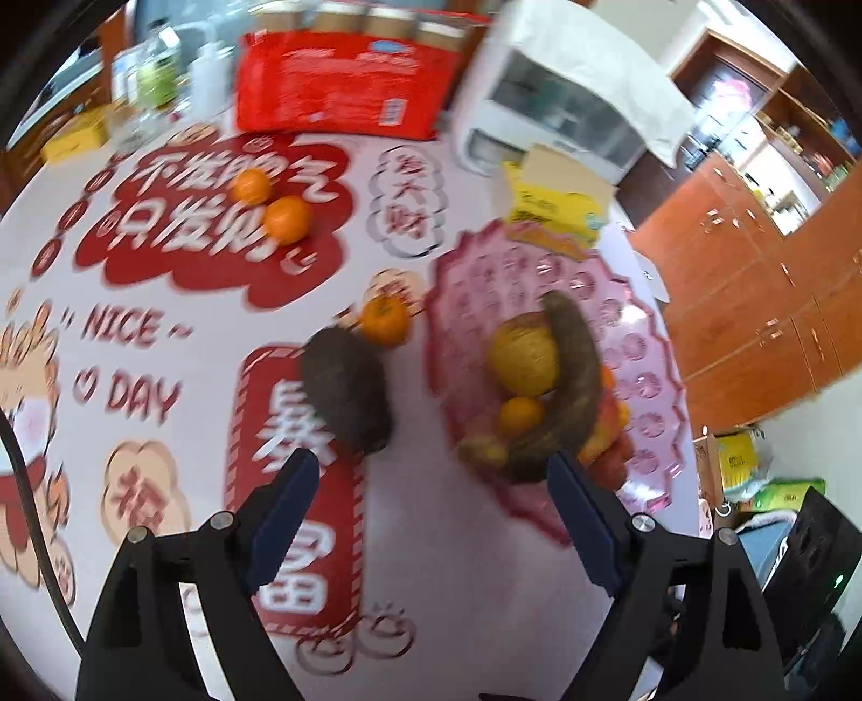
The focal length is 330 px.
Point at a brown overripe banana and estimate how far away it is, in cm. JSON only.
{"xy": [571, 389], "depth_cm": 19.6}
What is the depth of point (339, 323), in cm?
25.6
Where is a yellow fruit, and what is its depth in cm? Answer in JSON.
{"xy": [526, 356], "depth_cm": 22.8}
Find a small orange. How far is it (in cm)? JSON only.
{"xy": [386, 321], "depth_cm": 23.2}
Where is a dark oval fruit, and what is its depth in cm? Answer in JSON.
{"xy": [348, 394], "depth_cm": 18.7}
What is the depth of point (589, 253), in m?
0.300
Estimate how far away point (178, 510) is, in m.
0.160
